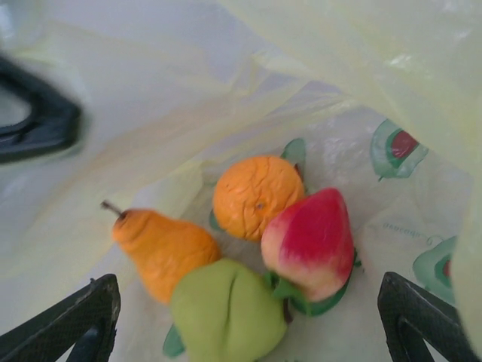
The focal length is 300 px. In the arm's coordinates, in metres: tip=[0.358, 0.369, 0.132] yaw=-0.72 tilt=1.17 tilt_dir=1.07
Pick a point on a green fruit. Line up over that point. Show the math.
Green fruit: pixel (227, 312)
Spot straight below the gripper: (340, 345)
Gap right in the image: about -0.043 m
Gap up in the image: about 0.009 m
Image right, in the arm's axes = (cos(yaw), sin(yaw)) = (cos(-0.72), sin(-0.72)) = (0.752, -0.659)
Image up, in the arm's axes = (-sin(yaw), cos(yaw)) = (0.659, 0.752)
Move = gap right * image right + gap up * image up = -0.043 * (0.752, -0.659) + 0.009 * (0.659, 0.752) = (-0.026, 0.035) m
New position = tip + move = (0.358, 0.369) + (-0.026, 0.035) = (0.332, 0.404) m
Distance to move = sqrt((-0.026)^2 + 0.035^2) = 0.044 m
Lined up before the move (within 0.02 m)? 0.044 >= 0.02, so no
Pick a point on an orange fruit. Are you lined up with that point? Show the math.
Orange fruit: pixel (260, 185)
Spot straight below the gripper: (340, 345)
Gap right in the image: about -0.030 m
Gap up in the image: about 0.103 m
Image right, in the arm's axes = (cos(yaw), sin(yaw)) = (cos(-0.72), sin(-0.72)) = (0.752, -0.659)
Image up, in the arm's axes = (-sin(yaw), cos(yaw)) = (0.659, 0.752)
Move = gap right * image right + gap up * image up = -0.030 * (0.752, -0.659) + 0.103 * (0.659, 0.752) = (0.045, 0.097) m
New position = tip + move = (0.358, 0.369) + (0.045, 0.097) = (0.403, 0.466) m
Distance to move = sqrt(0.045^2 + 0.097^2) = 0.107 m
Lined up (within 0.02 m)? 0.107 >= 0.02, so no
